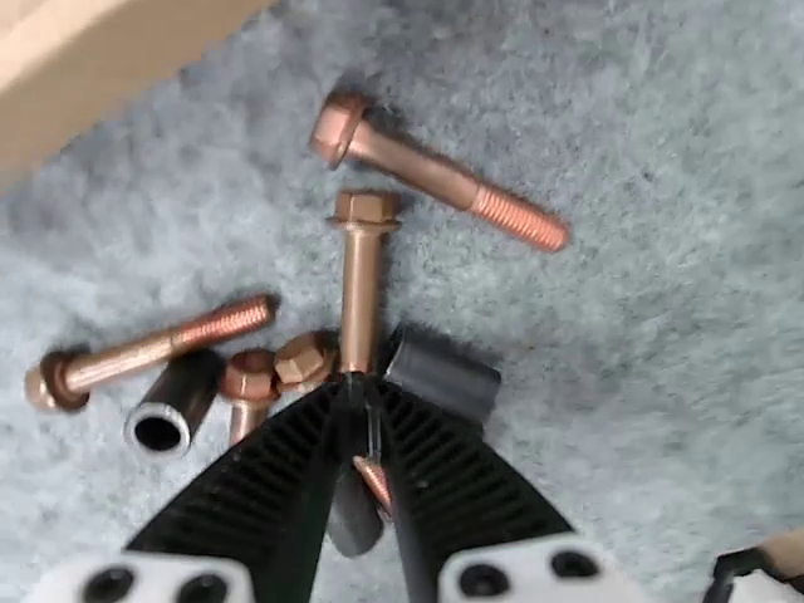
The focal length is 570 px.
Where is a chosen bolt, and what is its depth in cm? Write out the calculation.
Pixel: (246, 383)
Edge pixels: (226, 398), (278, 392)
Apparent size = sqrt((278 - 226)**2 + (398 - 392)**2) = 52 px
Actual size ~ 1.6 cm
Depth = focal length * actual size / apparent size = 570 * 1.6 / 52 = 17.5 cm
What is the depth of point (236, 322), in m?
0.170
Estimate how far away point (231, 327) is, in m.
0.170
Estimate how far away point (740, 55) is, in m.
0.152
